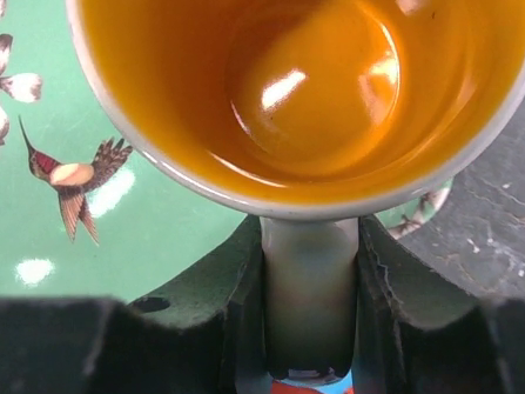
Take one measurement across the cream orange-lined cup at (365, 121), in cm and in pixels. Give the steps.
Actual size ≈ 6.9 cm
Edges: (113, 121), (506, 121)
Apparent size = 506 - 113 = 393 px
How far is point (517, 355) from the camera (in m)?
0.032
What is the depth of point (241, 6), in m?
0.148
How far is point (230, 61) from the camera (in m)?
0.154
